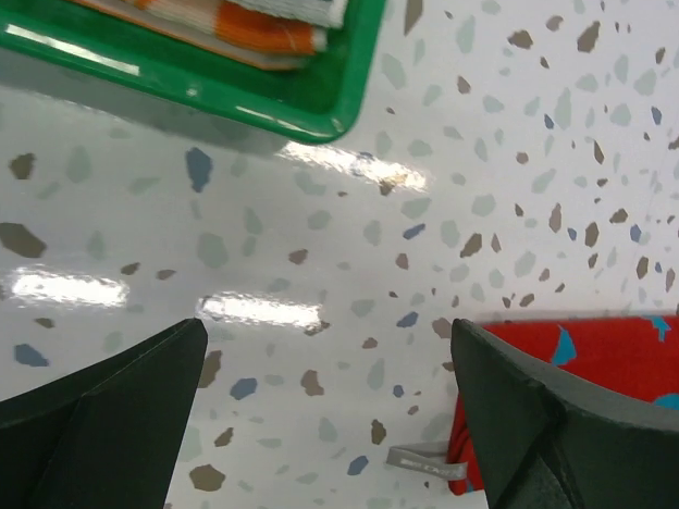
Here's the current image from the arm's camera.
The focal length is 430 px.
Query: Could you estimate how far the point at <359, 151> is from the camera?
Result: 241 mm.
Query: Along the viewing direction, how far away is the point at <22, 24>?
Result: 132 mm.
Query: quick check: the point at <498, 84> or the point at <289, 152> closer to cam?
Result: The point at <289, 152>.
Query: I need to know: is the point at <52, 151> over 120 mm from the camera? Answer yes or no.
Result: Yes.
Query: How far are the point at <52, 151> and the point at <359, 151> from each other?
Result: 149 mm.
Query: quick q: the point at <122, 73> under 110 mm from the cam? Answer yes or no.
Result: No.
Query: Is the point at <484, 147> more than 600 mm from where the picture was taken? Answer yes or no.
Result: No.
